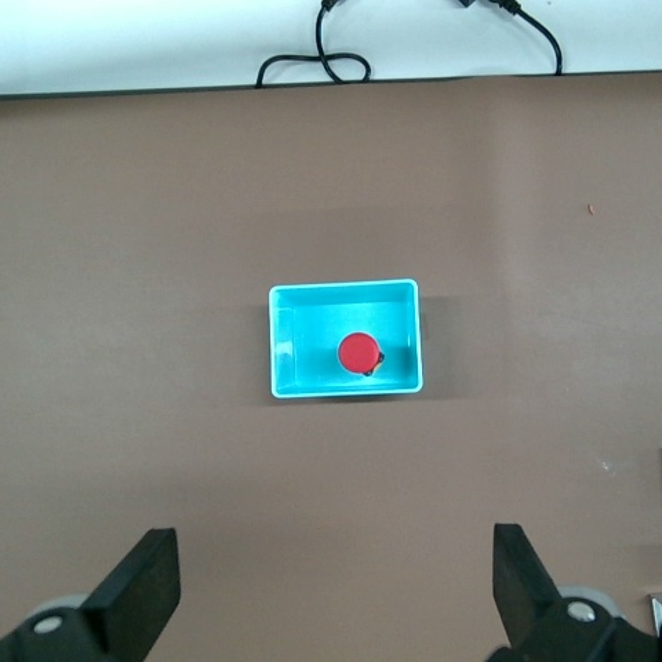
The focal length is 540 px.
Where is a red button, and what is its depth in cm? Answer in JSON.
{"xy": [359, 353], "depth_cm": 50.1}
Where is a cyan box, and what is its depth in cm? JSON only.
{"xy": [288, 345], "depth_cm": 57.1}
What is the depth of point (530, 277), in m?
0.577
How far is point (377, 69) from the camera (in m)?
0.610
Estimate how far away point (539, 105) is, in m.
0.595
